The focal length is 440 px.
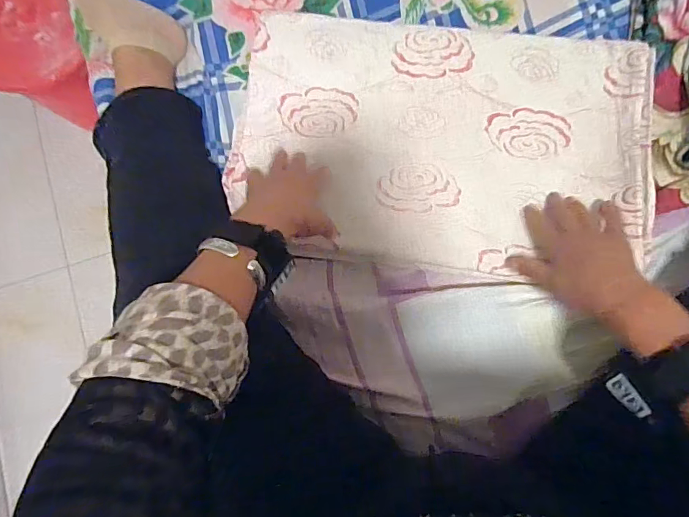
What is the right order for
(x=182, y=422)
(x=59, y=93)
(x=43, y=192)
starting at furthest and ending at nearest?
(x=43, y=192) → (x=59, y=93) → (x=182, y=422)

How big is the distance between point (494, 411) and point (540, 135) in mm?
329

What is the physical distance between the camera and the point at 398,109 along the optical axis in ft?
1.800

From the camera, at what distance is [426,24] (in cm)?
58.4

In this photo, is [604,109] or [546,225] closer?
[546,225]

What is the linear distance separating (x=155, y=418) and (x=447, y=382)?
34.1 cm

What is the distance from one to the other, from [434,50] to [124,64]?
0.381m

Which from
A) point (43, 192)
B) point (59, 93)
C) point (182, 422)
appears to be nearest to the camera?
point (182, 422)

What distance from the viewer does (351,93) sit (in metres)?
0.557

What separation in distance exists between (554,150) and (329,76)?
0.951 feet

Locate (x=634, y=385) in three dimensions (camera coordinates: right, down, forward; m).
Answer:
(0.250, 0.110, 0.373)

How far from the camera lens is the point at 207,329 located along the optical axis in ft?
0.972

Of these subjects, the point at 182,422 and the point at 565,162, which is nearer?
the point at 182,422

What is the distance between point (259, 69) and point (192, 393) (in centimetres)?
43.1

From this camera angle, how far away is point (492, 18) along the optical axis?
57.4 centimetres

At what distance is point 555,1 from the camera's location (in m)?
0.569

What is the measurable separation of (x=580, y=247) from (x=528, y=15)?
0.330m

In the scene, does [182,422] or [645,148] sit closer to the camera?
[182,422]

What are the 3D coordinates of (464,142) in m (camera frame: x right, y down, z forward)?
(0.147, -0.141, 0.536)

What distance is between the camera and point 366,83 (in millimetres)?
556

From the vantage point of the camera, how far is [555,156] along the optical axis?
0.520m

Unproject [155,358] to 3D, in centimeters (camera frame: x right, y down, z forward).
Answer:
(-11.2, 5.9, 26.6)

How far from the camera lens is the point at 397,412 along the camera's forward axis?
499mm
